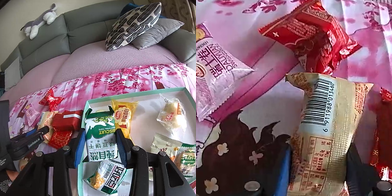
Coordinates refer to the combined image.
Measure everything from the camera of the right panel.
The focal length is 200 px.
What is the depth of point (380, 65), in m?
0.20
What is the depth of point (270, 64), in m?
0.19
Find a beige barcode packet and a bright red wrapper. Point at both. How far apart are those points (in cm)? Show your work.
Beige barcode packet: at (325, 130), depth ≈ 11.4 cm
Bright red wrapper: at (313, 37), depth ≈ 16.3 cm
Difference in the image plane ≈ 7.0 cm
Depth difference = 16.3 - 11.4 = 4.9 cm
Straight-line distance = √(difference in the image plane² + depth difference²) = √(7.0² + 4.9²) = 8.5 cm
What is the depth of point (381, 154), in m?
0.13
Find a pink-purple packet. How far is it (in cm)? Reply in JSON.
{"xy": [208, 69], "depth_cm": 14.8}
